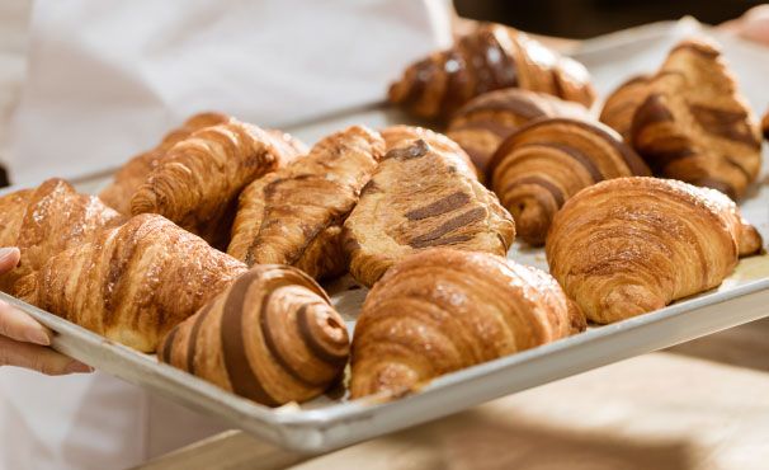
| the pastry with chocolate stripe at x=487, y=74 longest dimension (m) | 0.144 |
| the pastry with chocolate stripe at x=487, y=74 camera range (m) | 1.264 |
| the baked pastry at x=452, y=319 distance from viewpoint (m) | 0.804 |
